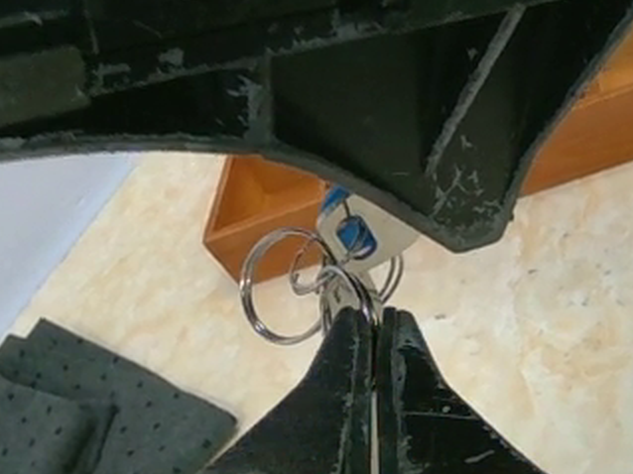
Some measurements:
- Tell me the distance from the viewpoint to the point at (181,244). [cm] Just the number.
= 66.6
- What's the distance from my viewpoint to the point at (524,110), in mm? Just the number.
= 154
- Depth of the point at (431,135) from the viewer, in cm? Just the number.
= 14.8
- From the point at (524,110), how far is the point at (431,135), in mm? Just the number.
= 20
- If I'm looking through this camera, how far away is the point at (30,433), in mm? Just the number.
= 524
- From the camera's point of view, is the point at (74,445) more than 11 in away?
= yes
